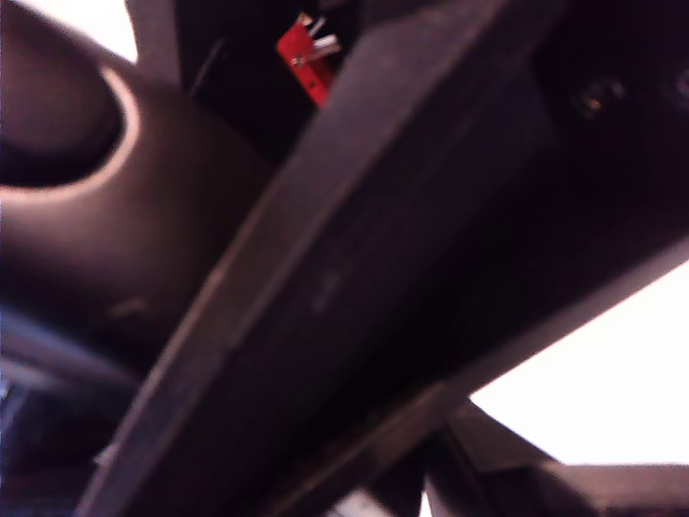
Between the point at x=242, y=97 and the point at x=264, y=429, the object deeper in the scene is the point at x=242, y=97.
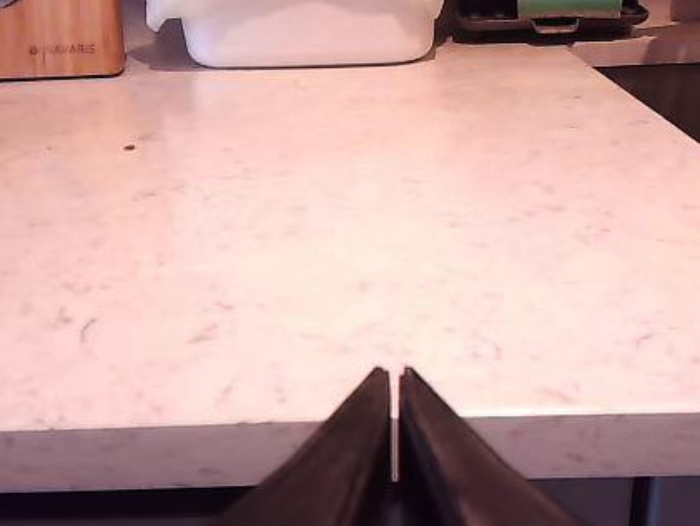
Between the point at x=424, y=416 and the point at x=246, y=137, the object deeper in the scene is the point at x=246, y=137.
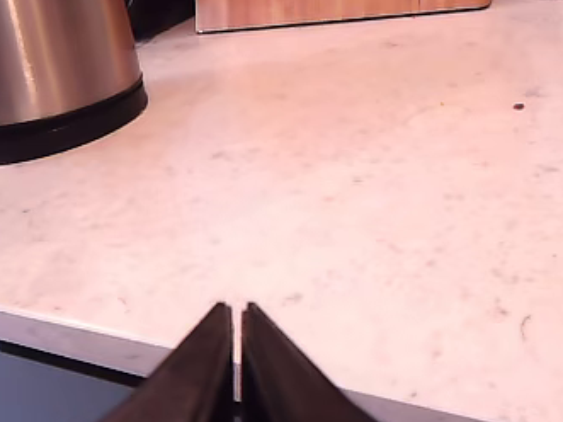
Between the table at x=485, y=194 and the point at x=453, y=330, the object deeper in the scene is the table at x=485, y=194.
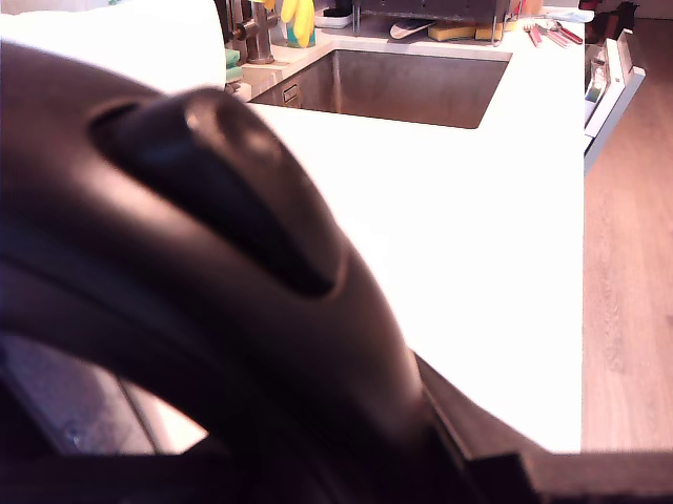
Between the point at x=617, y=336 and the sink at x=405, y=90, the object deeper in the scene is the point at x=617, y=336.
